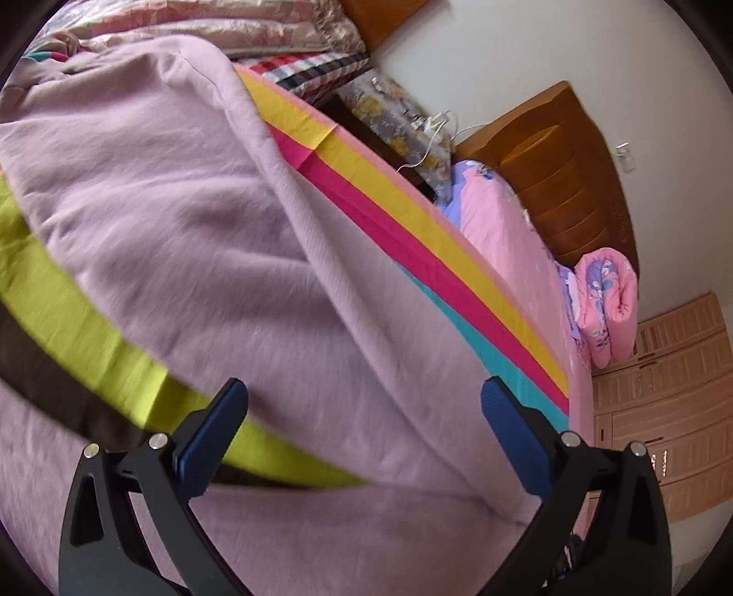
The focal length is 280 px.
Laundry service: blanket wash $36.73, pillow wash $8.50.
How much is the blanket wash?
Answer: The blanket wash costs $36.73.
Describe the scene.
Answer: This is a tilted view of a bedroom, with a mauve cloth spread over colorful striped bedding in the foreground. Behind it are a pink bed with a wooden headboard and wooden cabinets against a pale wall. Two dark gripper fingers with blue pads reach in from the bottom.
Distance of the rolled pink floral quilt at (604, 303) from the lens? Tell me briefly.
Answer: The distance from the camera to the rolled pink floral quilt at (604, 303) is 1.071 m.
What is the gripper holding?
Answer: Nothing, its jaws are open
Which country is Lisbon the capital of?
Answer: Portugal
